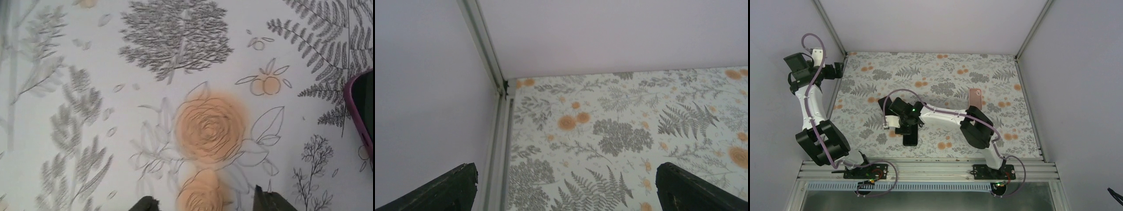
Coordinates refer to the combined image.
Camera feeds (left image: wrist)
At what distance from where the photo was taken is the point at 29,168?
6.16 inches

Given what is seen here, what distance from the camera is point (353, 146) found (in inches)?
6.04

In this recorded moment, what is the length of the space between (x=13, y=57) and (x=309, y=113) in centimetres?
17.0

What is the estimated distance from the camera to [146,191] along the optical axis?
15.4cm

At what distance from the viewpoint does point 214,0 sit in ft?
0.532

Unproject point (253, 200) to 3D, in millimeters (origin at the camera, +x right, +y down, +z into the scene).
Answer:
(38, 53, 152)

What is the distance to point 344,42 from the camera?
0.159m

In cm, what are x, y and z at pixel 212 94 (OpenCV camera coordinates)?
(1.5, -0.6, 15.8)

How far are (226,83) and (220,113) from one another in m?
0.018

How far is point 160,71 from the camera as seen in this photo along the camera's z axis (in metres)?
0.159

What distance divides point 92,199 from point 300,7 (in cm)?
16.2

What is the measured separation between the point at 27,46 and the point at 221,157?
0.125 meters

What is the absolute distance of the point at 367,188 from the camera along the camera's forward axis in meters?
0.151

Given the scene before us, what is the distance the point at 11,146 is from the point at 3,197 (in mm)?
27

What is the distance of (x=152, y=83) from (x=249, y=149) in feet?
0.217

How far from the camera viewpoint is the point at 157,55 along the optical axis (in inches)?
6.31

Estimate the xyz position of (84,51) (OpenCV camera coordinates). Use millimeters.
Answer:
(-57, -30, 161)

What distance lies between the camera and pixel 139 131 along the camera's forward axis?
0.157 meters
